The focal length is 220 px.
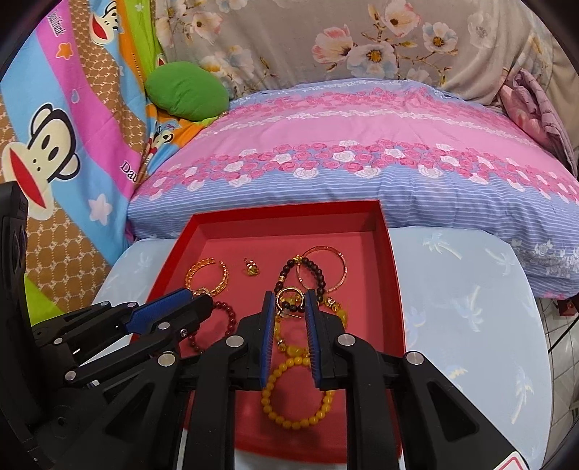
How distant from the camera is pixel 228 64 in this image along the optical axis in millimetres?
731

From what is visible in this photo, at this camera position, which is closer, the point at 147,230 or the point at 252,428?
the point at 252,428

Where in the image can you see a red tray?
[396,289]

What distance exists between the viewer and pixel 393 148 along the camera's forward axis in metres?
0.341

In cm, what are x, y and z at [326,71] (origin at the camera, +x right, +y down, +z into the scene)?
(15.3, -74.0, 74.9)

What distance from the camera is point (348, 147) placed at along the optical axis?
0.361 m

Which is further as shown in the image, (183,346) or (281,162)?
(281,162)

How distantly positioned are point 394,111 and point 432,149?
252mm

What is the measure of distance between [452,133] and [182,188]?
0.597 meters

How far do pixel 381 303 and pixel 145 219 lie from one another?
442 millimetres

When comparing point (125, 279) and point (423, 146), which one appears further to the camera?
point (423, 146)

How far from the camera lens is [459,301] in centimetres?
17.6

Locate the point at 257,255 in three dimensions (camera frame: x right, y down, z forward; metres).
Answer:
(-0.041, 0.015, 0.275)

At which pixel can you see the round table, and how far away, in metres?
(470,289), 0.180 metres

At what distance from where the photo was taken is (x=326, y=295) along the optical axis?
219mm

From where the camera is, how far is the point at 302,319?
0.208 meters

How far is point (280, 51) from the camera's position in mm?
687

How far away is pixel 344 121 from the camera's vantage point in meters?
0.462
